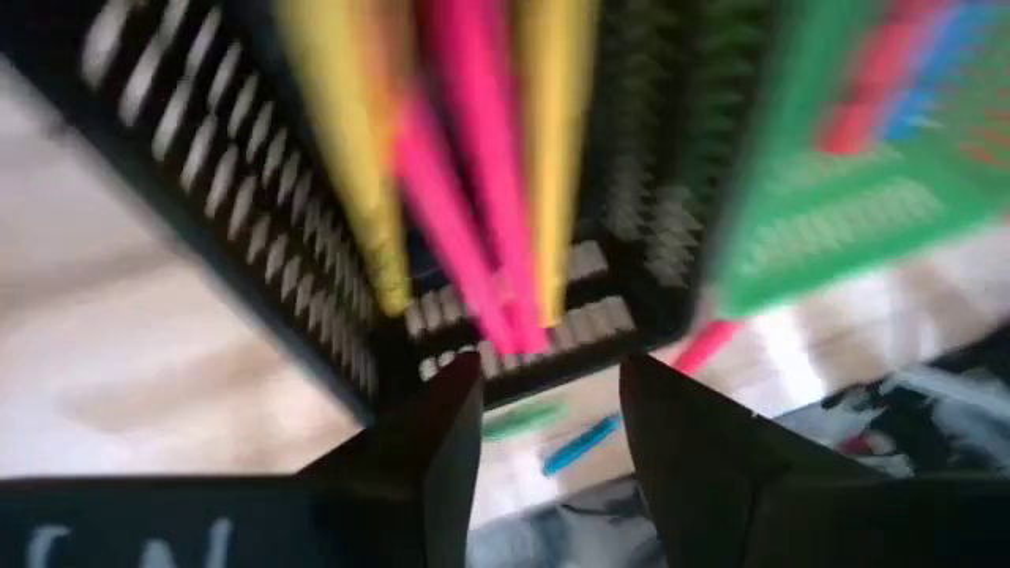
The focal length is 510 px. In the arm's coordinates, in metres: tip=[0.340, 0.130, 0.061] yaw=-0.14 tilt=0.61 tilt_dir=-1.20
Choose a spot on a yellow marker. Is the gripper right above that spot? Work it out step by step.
Yellow marker: pixel (553, 144)
Where the gripper would land: (486, 225)
Offset right in the picture ≈ 0.020 m
Offset up in the picture ≈ 0.019 m
Picture right, in the arm's axes = (cos(yaw), sin(yaw)) = (cos(-0.14), sin(-0.14)) = (0.990, -0.140)
Picture up, in the arm's axes = (-sin(yaw), cos(yaw)) = (0.140, 0.990)
Move = offset right × picture right + offset up × picture up = 0.020 × (0.990, -0.140) + 0.019 × (0.140, 0.990) = (0.022, 0.016) m
New position = tip + move = (0.340, 0.130) + (0.022, 0.016) = (0.362, 0.146) m
Length of the move = √(0.022² + 0.016²) = 0.027 m
Lined up (within 0.02 m)? 0.027 ≥ 0.02, so no
